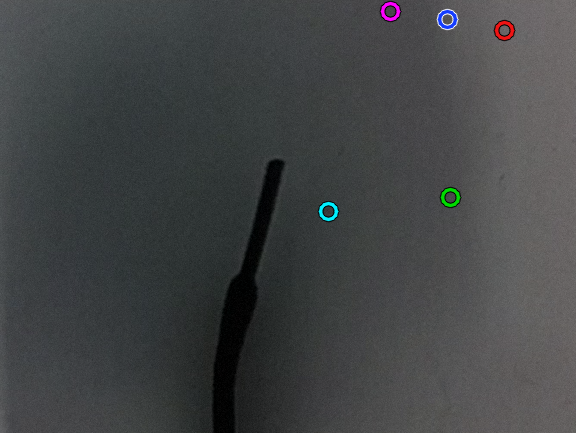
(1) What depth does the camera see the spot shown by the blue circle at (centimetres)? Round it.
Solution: Roughly 9 centimeters
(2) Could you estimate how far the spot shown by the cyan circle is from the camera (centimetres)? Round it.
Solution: Roughly 10 centimeters
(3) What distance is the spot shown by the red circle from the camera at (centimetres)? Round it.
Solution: Roughly 9 centimeters
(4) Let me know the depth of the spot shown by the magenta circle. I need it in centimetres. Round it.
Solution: Roughly 9 centimeters
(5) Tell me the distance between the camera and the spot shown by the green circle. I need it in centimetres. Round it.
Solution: Roughly 9 centimeters
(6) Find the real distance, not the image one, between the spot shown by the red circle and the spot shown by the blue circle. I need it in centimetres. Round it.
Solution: Roughly 1 centimeter
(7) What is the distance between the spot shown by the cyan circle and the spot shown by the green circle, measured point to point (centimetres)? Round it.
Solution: Roughly 2 centimeters
